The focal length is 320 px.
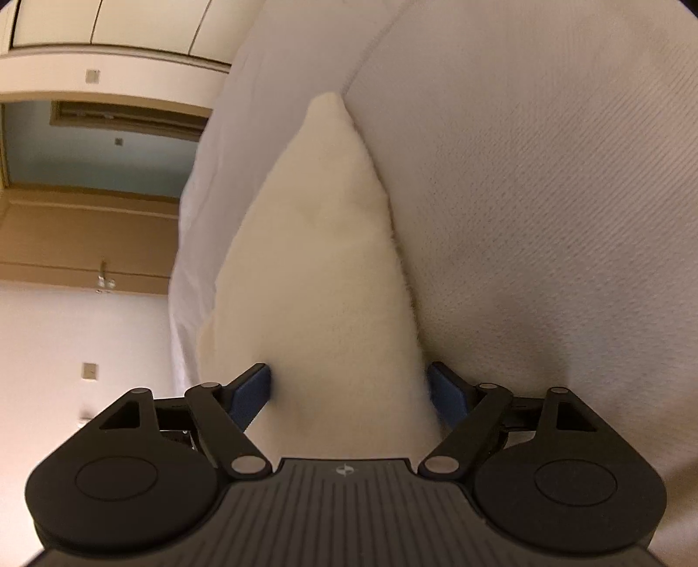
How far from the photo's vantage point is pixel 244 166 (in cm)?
41.6

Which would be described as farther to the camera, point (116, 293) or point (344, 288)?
point (116, 293)

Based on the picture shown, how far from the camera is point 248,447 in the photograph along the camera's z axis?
0.062 metres

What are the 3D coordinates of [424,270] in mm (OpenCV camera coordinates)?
(34, -11, 139)

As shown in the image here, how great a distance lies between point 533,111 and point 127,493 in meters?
0.149

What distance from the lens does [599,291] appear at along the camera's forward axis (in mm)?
73

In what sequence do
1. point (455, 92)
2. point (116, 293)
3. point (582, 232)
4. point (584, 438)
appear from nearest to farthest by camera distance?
point (584, 438) < point (582, 232) < point (455, 92) < point (116, 293)

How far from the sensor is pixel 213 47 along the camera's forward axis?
1.177 meters

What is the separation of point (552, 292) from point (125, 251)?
2.000 meters

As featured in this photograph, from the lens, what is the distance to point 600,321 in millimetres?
73

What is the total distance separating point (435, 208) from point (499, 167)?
0.123 feet

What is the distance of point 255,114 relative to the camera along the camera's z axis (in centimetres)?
42.1

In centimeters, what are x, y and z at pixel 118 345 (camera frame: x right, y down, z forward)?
(-120.1, 26.7, 136.4)

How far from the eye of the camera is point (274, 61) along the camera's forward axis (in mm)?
390

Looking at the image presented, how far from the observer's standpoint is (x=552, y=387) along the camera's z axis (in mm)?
83

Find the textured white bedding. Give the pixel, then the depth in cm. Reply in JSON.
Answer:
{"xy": [545, 196], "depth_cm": 8.6}

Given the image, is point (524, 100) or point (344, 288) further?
point (344, 288)

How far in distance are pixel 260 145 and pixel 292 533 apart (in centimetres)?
42.1

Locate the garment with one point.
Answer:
(318, 261)
